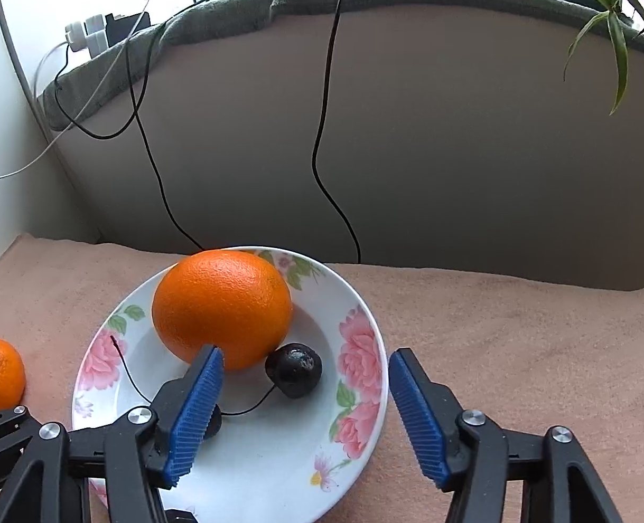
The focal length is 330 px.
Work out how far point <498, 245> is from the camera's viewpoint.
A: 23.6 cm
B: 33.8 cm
B

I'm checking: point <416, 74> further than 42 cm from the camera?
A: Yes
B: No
B

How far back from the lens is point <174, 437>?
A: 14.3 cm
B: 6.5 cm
B

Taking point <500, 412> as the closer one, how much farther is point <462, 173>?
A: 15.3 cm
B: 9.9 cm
A

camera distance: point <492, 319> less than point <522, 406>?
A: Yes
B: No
B

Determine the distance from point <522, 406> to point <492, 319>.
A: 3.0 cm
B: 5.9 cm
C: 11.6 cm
B

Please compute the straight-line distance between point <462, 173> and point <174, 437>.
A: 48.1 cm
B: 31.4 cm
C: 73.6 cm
B

